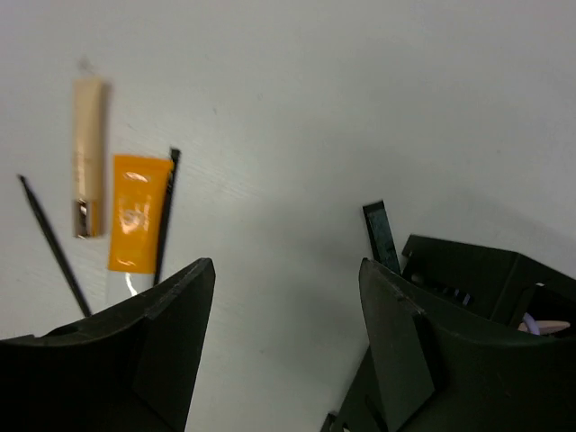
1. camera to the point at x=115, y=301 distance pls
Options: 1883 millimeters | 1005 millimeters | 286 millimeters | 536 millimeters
286 millimeters
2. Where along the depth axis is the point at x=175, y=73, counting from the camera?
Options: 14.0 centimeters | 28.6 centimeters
28.6 centimeters
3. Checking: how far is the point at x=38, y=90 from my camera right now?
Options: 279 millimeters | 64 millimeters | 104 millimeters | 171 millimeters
279 millimeters
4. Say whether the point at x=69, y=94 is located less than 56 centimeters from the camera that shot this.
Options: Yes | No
Yes
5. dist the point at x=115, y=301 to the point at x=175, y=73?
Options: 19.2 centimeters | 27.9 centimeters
19.2 centimeters
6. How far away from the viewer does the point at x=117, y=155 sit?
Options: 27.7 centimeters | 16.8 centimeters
27.7 centimeters
